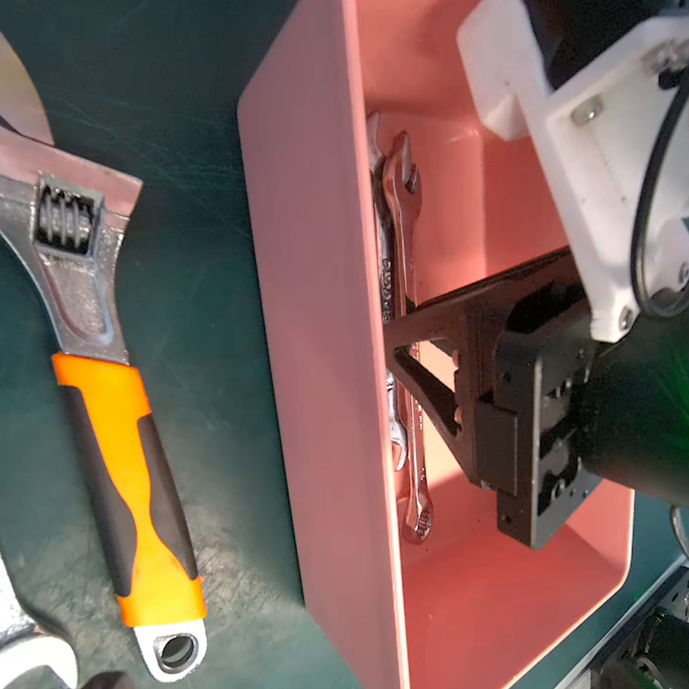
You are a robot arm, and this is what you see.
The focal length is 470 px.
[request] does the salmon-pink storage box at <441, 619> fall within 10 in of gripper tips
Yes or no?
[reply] yes
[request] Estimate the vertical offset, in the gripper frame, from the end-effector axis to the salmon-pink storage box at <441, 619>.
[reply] 4.2 in down
